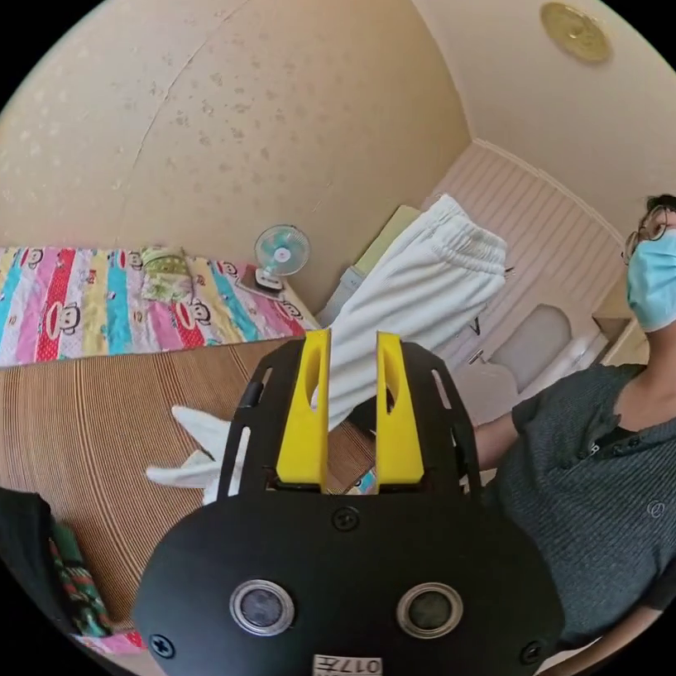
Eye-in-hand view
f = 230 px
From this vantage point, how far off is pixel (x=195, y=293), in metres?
About 1.1 m

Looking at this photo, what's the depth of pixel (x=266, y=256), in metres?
About 1.4 m

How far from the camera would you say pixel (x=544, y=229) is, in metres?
About 1.6 m

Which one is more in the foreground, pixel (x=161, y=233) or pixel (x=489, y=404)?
Pixel (x=161, y=233)

